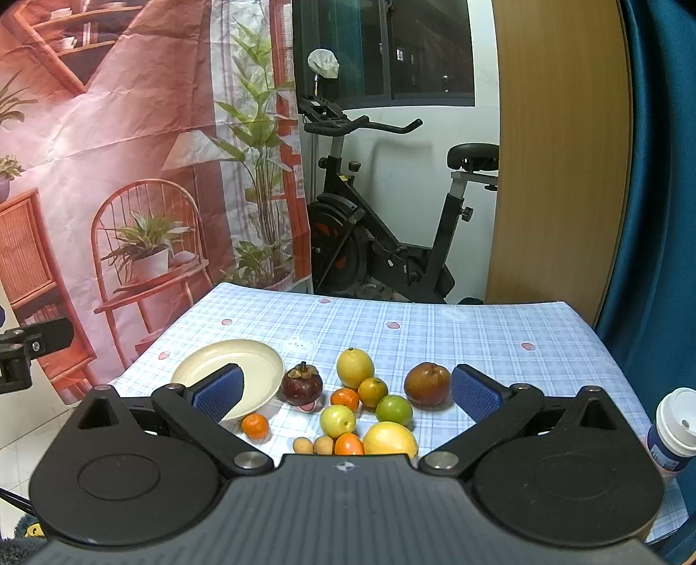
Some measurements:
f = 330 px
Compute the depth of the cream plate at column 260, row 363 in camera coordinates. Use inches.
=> 21 inches
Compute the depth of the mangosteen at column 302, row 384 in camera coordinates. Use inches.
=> 17 inches
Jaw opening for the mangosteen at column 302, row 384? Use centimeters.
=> 6 centimeters
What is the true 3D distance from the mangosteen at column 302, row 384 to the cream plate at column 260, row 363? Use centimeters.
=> 13 centimeters
